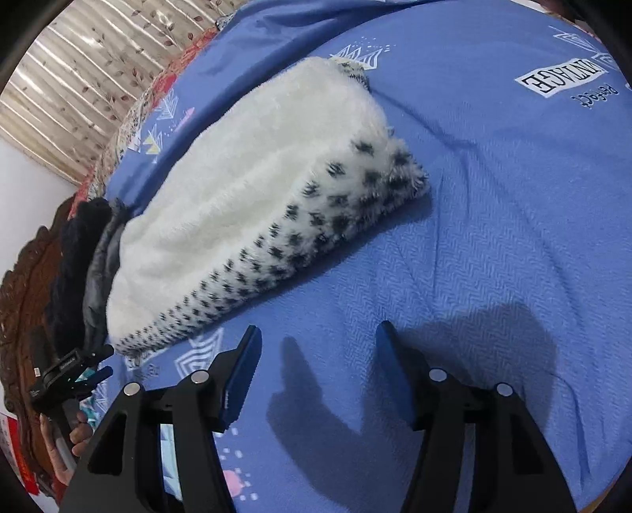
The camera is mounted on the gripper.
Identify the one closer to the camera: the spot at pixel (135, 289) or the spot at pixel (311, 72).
the spot at pixel (311, 72)
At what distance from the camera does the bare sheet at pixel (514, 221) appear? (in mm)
92 mm
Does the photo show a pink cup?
no
